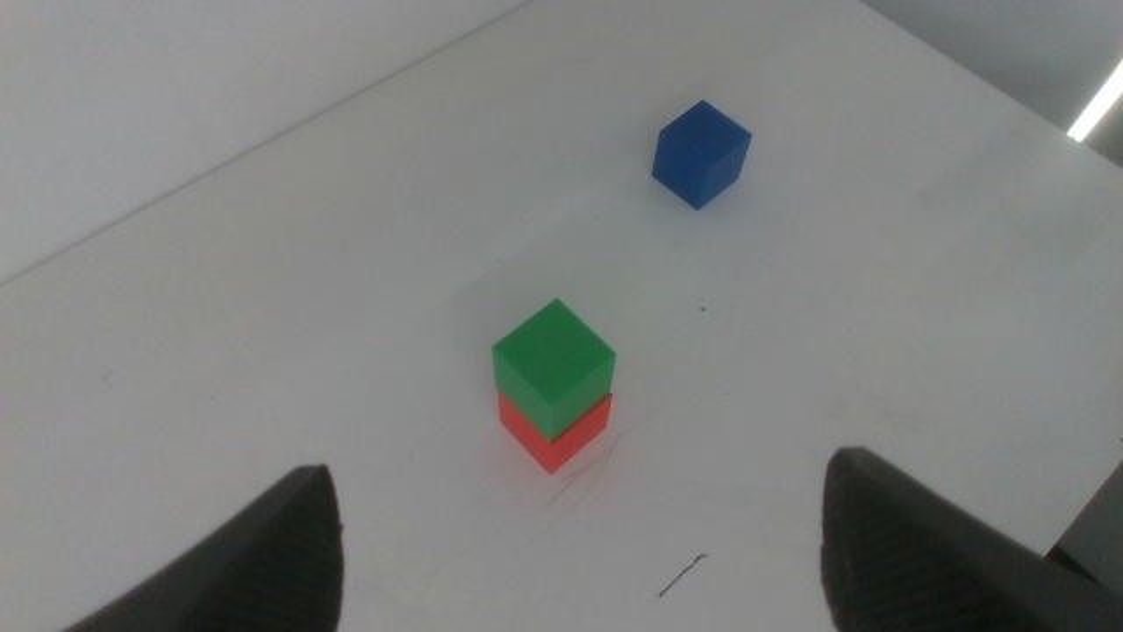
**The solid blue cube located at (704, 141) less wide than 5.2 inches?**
Yes.

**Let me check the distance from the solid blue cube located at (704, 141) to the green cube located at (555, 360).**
10.3 inches.

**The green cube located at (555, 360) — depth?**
17.1 inches.

